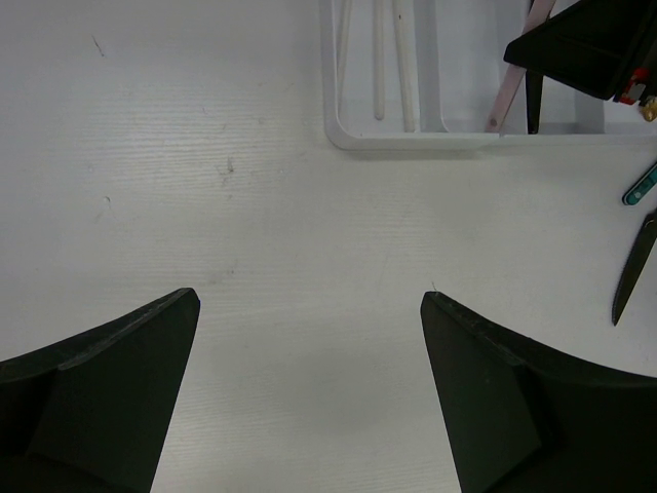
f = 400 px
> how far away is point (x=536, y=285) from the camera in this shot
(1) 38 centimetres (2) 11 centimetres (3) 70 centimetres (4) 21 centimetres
1
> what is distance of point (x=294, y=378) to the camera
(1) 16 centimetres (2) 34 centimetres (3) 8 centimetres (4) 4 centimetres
2
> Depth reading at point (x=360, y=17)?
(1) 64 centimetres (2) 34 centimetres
2
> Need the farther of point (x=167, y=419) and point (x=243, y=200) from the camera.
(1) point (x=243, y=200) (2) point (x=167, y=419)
1
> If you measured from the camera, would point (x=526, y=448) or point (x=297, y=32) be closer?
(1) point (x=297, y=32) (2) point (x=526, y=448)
2
